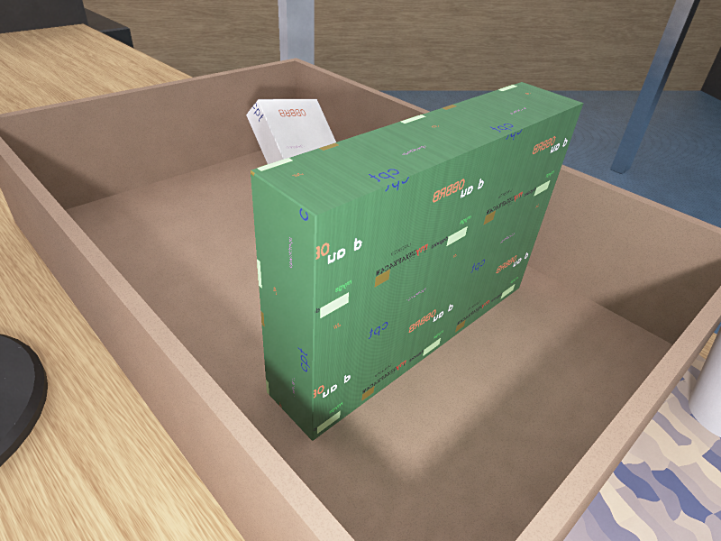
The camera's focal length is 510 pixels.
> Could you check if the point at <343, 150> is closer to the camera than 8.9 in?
No.
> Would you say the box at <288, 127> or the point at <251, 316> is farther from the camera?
The box at <288, 127>.
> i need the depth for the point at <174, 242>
21.8 in.
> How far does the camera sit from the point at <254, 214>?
11.6 in.
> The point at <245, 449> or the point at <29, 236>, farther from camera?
The point at <29, 236>.
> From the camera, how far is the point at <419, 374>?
16.8 in.
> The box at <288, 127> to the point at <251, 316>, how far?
8.4 in.
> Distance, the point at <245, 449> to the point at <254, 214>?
5.2 in.
